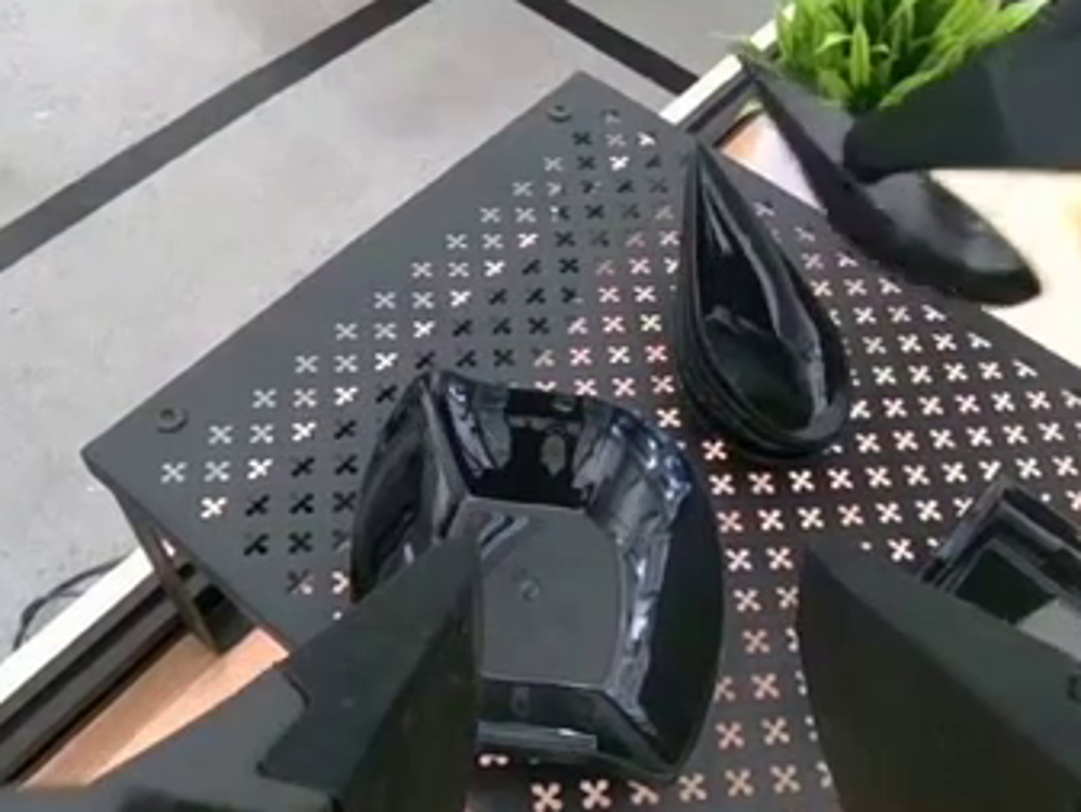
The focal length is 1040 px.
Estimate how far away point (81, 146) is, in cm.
165.7
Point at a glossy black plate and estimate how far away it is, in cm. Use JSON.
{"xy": [521, 466], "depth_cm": 26.2}
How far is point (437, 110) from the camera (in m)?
1.76
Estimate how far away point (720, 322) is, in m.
0.28
